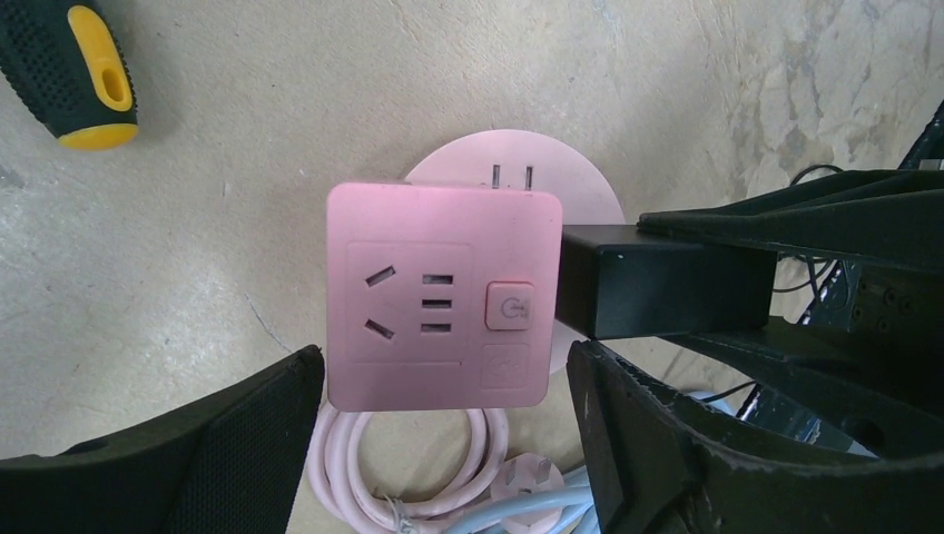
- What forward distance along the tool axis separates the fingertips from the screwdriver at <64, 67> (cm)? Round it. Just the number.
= 5
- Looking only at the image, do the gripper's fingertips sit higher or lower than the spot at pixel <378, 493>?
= higher
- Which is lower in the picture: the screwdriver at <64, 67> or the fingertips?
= the fingertips
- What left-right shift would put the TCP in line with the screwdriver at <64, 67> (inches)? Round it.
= 4 left
